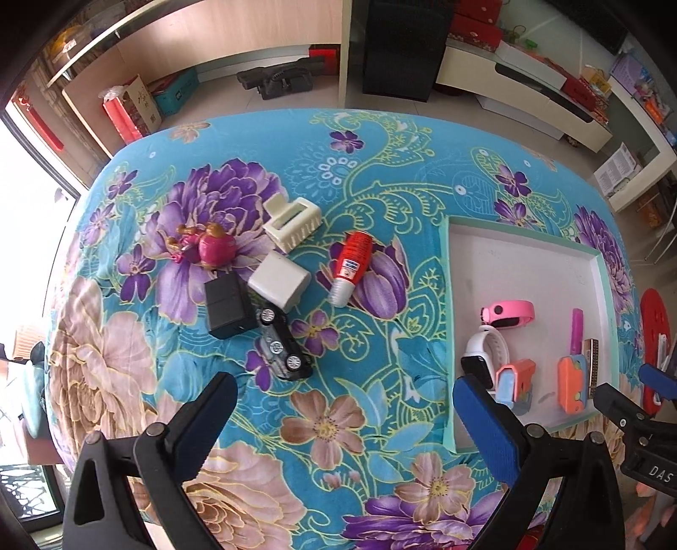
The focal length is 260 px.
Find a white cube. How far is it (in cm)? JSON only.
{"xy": [278, 279], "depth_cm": 22.2}
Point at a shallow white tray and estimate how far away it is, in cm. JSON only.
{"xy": [492, 262], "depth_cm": 25.7}
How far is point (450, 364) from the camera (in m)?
0.208
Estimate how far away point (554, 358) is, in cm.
22.7
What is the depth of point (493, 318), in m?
0.204
